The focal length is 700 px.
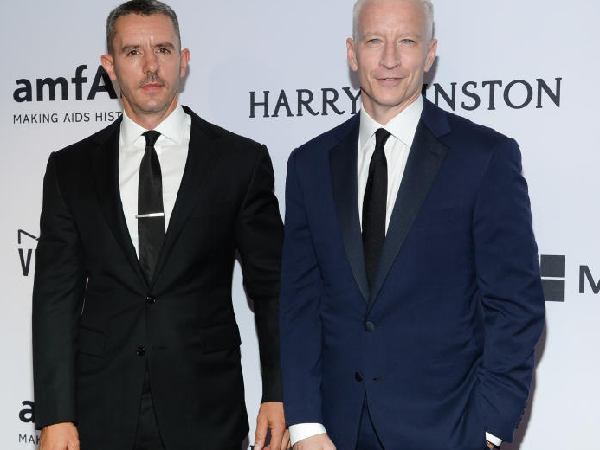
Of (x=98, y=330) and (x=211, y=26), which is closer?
(x=98, y=330)

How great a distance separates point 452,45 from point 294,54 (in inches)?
24.8

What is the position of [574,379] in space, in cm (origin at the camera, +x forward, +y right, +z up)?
(268, 104, -59)

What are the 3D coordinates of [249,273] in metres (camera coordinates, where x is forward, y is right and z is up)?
(2.28, -0.16, -0.16)

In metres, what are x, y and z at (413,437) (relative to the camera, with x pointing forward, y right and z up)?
(1.84, 0.30, -0.56)

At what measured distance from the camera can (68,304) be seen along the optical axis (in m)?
2.16

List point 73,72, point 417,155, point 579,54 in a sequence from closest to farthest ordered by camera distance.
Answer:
point 417,155
point 579,54
point 73,72

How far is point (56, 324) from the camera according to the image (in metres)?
2.14

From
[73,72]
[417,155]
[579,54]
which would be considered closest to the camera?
[417,155]

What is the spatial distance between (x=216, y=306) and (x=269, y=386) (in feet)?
0.98

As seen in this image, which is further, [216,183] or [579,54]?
[579,54]

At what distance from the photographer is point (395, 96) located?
1923 millimetres

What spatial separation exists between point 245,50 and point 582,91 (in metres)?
1.33

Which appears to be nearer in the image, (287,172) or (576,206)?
(287,172)

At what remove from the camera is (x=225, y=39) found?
2.93 m

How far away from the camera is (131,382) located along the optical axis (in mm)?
2069

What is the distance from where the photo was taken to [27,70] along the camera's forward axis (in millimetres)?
3194

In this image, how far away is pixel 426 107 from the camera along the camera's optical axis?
6.58ft

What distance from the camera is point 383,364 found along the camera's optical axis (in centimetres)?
187

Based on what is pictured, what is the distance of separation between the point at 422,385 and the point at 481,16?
150 cm

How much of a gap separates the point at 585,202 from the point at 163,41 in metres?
1.63

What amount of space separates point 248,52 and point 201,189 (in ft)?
3.24

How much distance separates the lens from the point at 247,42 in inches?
114
